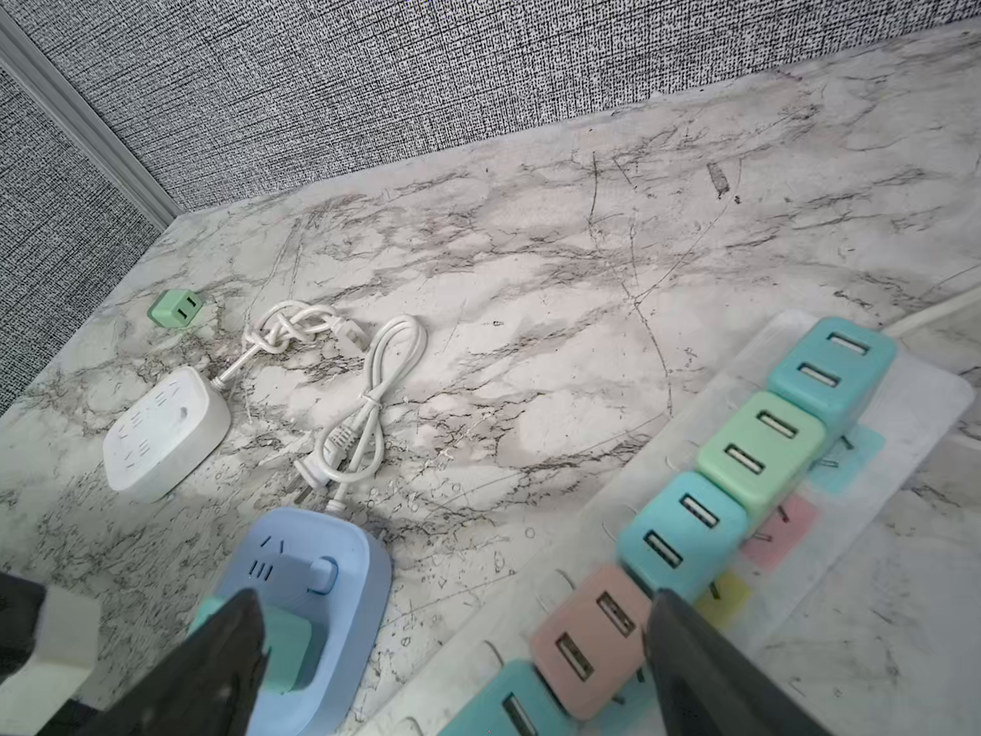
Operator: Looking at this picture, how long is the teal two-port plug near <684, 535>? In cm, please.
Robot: 4.2 cm.
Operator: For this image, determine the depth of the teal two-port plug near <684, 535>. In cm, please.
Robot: 14.7 cm.
